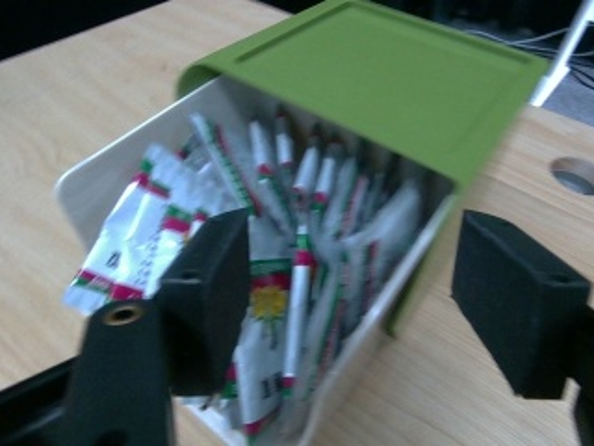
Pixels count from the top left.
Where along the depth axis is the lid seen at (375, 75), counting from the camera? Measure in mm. Looks like 200 millimeters.
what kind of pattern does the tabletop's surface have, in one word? woodgrain
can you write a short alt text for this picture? a robot gripper reaches toward an open container full of small packets on a wooden table.
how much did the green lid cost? the photo can't tell you what the lid cost.
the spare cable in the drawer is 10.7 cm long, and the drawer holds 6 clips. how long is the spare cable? the spare cable is 10.7 cm long.
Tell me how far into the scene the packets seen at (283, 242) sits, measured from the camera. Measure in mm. It's roughly 192 millimeters from the lens.
